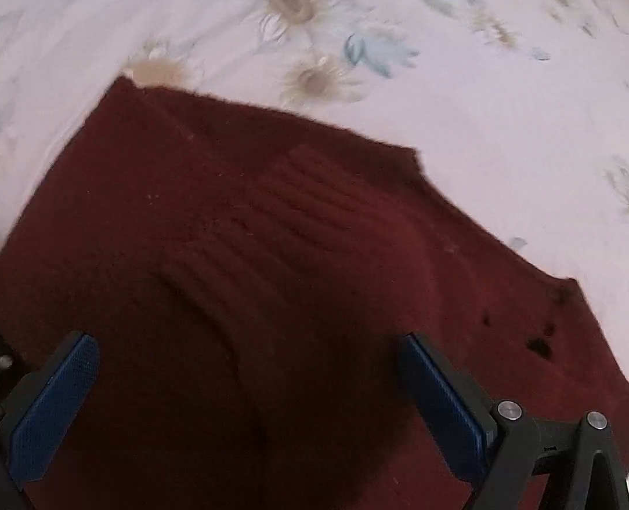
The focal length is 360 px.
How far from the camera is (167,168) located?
0.17 meters

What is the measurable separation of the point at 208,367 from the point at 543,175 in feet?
1.01

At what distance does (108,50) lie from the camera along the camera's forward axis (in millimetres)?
219

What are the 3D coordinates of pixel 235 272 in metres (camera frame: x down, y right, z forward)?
(0.008, -0.035, 0.159)

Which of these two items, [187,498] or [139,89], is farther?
[139,89]

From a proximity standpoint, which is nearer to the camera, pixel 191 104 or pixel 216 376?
pixel 216 376

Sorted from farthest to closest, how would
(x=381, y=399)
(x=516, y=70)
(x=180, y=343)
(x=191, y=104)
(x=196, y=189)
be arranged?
(x=516, y=70) → (x=191, y=104) → (x=196, y=189) → (x=180, y=343) → (x=381, y=399)

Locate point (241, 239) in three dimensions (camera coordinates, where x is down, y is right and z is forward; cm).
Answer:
(-0.7, -3.4, 16.4)

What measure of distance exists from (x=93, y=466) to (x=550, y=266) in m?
0.33

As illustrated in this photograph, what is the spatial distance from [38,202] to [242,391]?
0.15 meters

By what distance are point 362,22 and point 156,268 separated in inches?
11.42

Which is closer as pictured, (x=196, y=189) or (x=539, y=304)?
(x=196, y=189)

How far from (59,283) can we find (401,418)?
0.17m

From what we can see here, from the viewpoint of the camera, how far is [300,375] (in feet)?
0.47

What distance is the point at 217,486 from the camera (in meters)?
0.14

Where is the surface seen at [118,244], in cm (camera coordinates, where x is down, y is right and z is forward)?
(-0.4, -9.5, 15.6)

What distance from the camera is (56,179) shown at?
0.524 ft

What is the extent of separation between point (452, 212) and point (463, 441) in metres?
0.17

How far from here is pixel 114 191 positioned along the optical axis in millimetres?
164

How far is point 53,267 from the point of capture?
0.475 feet

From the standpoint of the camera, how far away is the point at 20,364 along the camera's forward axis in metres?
0.12

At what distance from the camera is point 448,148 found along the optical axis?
0.25 metres

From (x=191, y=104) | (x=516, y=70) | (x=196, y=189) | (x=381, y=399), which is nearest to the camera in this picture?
(x=381, y=399)
